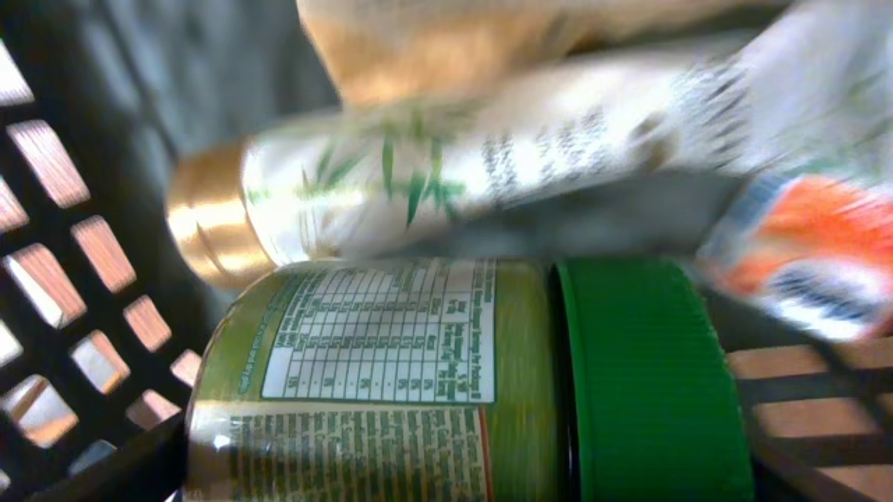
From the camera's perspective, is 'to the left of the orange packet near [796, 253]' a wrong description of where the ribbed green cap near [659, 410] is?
no
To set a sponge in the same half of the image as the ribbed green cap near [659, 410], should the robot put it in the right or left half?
right
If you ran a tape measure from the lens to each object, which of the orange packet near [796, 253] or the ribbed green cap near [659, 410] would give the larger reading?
the orange packet
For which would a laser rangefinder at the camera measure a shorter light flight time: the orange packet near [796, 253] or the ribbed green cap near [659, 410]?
the ribbed green cap
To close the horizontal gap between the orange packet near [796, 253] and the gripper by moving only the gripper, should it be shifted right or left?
right
